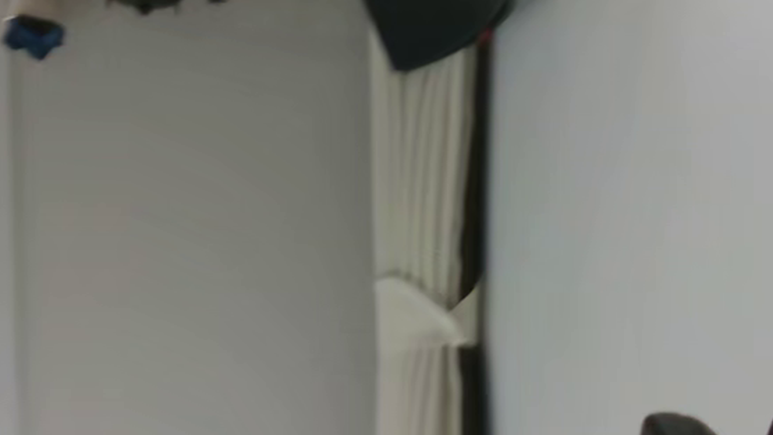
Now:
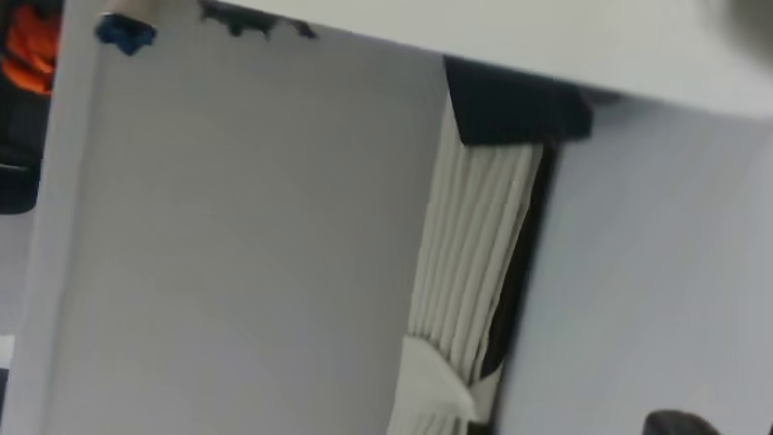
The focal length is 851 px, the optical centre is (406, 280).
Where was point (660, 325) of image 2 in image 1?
[621, 159]
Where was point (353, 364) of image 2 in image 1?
[332, 328]
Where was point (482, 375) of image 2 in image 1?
[461, 296]
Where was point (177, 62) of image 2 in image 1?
[91, 54]
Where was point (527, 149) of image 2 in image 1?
[459, 56]
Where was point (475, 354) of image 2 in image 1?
[449, 276]
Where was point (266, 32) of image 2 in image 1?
[176, 6]
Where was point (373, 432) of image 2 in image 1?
[367, 393]
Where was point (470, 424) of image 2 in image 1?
[458, 348]
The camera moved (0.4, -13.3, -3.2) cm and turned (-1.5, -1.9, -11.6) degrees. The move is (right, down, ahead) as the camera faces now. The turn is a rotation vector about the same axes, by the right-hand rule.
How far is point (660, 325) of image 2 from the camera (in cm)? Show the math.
In image 1: (621, 159)
Lens distortion: small
Without the rotation = (621, 159) rotated by (1.5, 1.9, 11.6) degrees = (674, 184)
Disparity in y = 184 - 325 = -141 px
Pixels from centre = 184 - 280 = -96 px
Depth = (focal length * move down - pixels from centre * move ahead) / disparity = (851 * (-13.3) - (-96) * (-3.2)) / (-141) = (-11318.3 - 307.2) / (-141) = -11625.5 / (-141) = 82.5 cm
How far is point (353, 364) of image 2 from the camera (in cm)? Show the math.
In image 1: (332, 328)
Lens distortion: small
Without the rotation = (332, 328) rotated by (1.5, 1.9, 11.6) degrees = (354, 293)
Disparity in y = 293 - 364 = -71 px
Pixels from centre = 293 - 280 = 13 px
Depth = (focal length * move down - pixels from centre * move ahead) / disparity = (851 * (-13.3) - 13 * (-3.2)) / (-71) = (-11318.3 - (-41.6)) / (-71) = -11276.7 / (-71) = 158.8 cm
